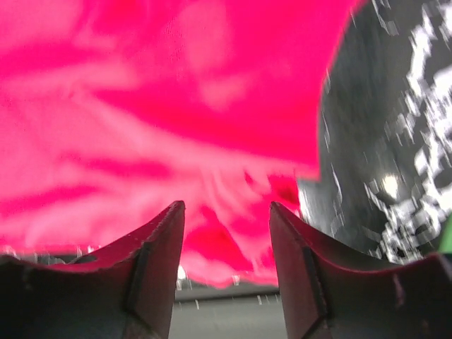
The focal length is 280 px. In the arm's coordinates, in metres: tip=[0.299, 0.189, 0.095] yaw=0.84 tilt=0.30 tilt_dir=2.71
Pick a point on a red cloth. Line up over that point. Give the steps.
Red cloth: at (140, 105)
Spot straight below the gripper: (234, 150)
Gap right in the image ~ -0.071 m
Gap up in the image ~ 0.028 m
Image right, in the arm's axes = (cos(yaw), sin(yaw)) = (cos(0.84), sin(0.84)) = (0.667, 0.745)
Image up, in the arm's axes = (-sin(yaw), cos(yaw)) = (-0.745, 0.667)
Move = gap right * image right + gap up * image up = -0.071 * (0.667, 0.745) + 0.028 * (-0.745, 0.667) = (-0.068, -0.034) m
Goal = tip + move = (0.299, 0.189) + (-0.068, -0.034) = (0.231, 0.155) m
Length of the move = sqrt((-0.068)**2 + (-0.034)**2) = 0.076 m
Lined up already (within 0.02 m)? 0.076 >= 0.02, so no
